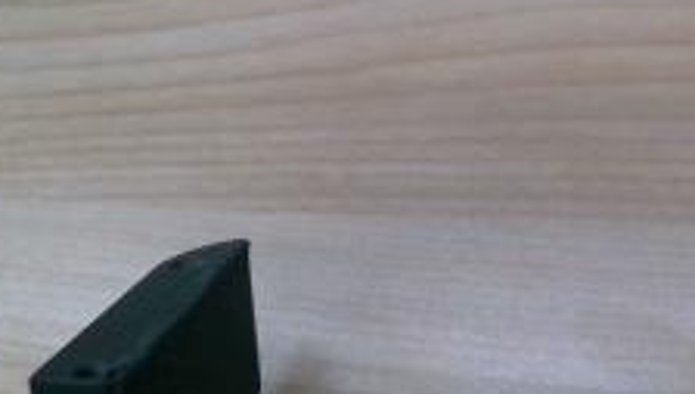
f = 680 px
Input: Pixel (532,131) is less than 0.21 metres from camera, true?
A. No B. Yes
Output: B
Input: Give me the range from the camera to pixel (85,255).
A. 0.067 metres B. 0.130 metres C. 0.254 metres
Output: B
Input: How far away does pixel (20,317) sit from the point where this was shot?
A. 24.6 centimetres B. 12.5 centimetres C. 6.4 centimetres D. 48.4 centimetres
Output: B
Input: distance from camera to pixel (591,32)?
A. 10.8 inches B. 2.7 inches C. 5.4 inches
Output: C
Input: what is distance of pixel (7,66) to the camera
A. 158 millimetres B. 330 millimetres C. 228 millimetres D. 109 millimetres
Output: A
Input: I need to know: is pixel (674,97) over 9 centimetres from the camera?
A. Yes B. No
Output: A
